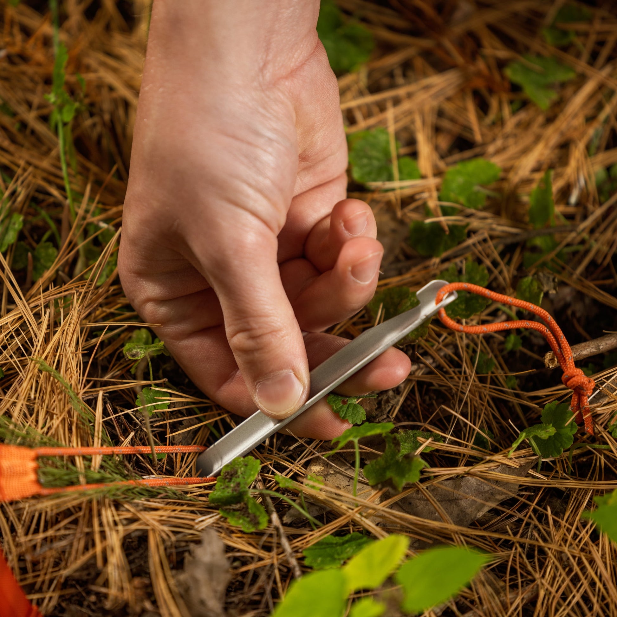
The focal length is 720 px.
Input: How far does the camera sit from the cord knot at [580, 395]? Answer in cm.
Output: 22.2 centimeters
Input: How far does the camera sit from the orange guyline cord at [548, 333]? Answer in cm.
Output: 23.3 centimeters
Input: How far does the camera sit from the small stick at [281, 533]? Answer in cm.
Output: 19.7 centimeters
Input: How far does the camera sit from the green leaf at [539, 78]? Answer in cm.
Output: 32.7 centimeters
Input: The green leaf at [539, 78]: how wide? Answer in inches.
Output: 0.8 inches
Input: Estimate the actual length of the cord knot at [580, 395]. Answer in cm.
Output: 2.1 centimeters
